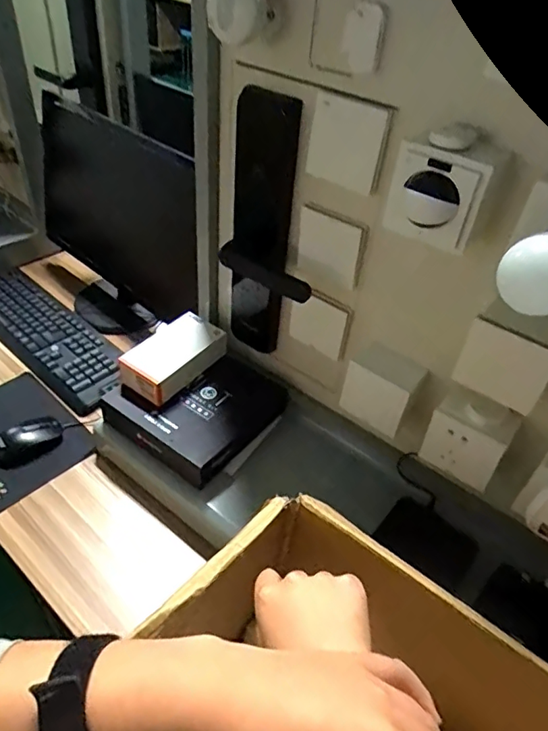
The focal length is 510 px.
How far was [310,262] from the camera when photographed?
26.98 inches

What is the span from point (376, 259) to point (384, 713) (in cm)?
50.6

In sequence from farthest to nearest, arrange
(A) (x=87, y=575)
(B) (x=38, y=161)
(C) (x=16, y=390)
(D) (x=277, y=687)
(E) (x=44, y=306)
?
(B) (x=38, y=161)
(E) (x=44, y=306)
(C) (x=16, y=390)
(A) (x=87, y=575)
(D) (x=277, y=687)

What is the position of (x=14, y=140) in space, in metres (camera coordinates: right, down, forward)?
(-0.581, -0.504, 1.144)

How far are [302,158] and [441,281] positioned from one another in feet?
0.782

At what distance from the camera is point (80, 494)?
2.599ft

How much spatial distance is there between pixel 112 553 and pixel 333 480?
359 millimetres

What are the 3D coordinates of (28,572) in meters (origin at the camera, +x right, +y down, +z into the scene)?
(-0.347, 0.291, 0.720)

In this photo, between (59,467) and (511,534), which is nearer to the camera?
(511,534)

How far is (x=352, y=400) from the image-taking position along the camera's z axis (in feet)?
2.212

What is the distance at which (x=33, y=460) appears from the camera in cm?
80.4

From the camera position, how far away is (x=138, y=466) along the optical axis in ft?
2.618

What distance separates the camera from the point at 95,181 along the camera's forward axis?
116.7 centimetres

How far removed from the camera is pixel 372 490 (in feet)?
2.712

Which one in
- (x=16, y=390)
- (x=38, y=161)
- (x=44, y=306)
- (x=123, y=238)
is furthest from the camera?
(x=123, y=238)

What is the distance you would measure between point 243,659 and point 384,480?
0.591 metres

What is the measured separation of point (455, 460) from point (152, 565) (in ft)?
1.498

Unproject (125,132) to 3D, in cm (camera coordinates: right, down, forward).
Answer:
(-31.7, -49.7, 108.9)

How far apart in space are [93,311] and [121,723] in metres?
0.991

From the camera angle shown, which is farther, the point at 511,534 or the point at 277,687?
the point at 511,534

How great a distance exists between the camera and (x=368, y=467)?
0.829m

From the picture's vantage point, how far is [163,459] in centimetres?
75.0

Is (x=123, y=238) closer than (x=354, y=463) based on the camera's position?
No
